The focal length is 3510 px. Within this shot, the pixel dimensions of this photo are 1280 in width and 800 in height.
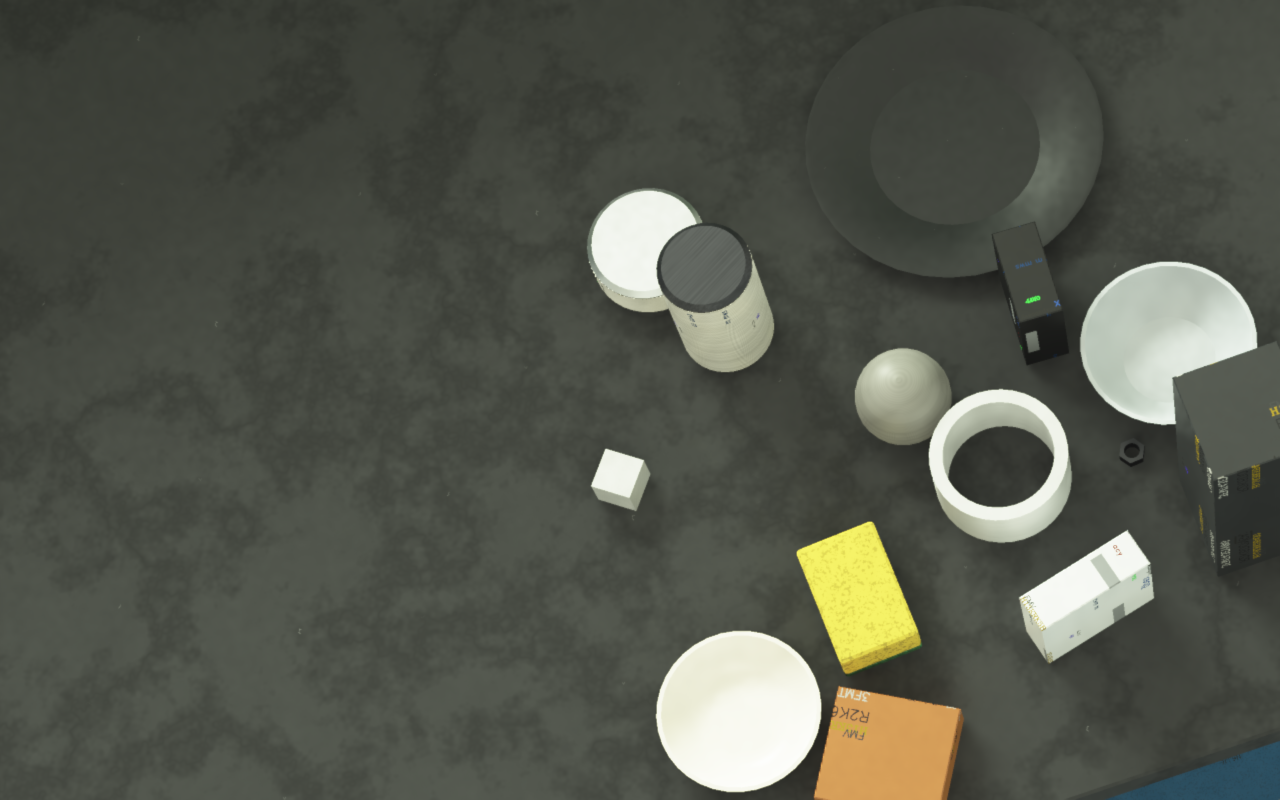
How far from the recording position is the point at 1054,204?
2.474 metres

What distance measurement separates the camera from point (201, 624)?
97.77 inches

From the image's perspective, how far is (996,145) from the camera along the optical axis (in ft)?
8.224

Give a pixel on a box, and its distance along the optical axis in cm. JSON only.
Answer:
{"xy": [1087, 597], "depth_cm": 230.2}

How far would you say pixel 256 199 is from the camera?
2.594 metres

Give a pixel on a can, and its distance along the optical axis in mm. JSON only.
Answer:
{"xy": [715, 297], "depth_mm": 2373}

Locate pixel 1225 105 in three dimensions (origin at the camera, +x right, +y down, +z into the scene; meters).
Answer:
(0.415, -0.209, 2.492)

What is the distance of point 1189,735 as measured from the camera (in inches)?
92.05

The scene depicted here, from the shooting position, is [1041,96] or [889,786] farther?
[1041,96]

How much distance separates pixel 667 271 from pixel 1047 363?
27.9cm

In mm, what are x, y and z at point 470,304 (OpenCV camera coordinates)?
(-122, -69, 2536)

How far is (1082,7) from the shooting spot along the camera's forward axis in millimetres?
2538

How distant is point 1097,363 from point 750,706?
33.6cm

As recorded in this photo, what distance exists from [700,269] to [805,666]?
0.278m

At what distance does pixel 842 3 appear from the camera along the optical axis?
8.435 feet

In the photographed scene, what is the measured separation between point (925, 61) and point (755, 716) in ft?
1.637

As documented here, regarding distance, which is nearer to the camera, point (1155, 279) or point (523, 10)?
point (1155, 279)

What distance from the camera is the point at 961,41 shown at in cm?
253.2
